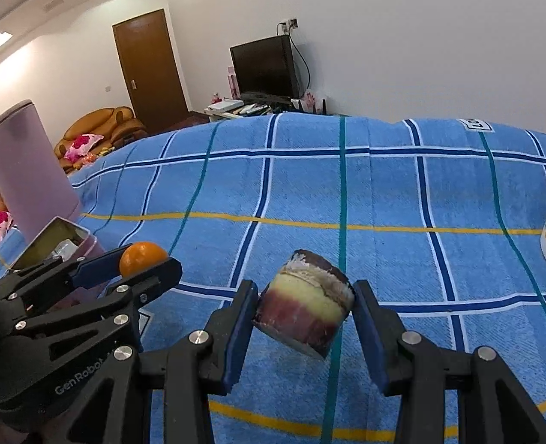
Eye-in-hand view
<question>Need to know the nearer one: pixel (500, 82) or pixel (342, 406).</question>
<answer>pixel (342, 406)</answer>
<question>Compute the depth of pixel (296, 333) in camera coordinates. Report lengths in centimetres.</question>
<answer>around 9.0 centimetres</answer>
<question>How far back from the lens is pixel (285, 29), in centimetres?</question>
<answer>around 141.1 centimetres</answer>
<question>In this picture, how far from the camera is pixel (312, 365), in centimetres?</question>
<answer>around 13.2 centimetres</answer>
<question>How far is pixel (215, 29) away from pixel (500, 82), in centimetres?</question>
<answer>around 258.7 centimetres</answer>
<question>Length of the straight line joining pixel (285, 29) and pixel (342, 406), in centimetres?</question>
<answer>around 189.2 centimetres</answer>
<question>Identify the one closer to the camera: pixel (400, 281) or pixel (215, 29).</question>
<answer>pixel (400, 281)</answer>
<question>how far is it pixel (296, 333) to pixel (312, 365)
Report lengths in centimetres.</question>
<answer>around 6.0 centimetres</answer>
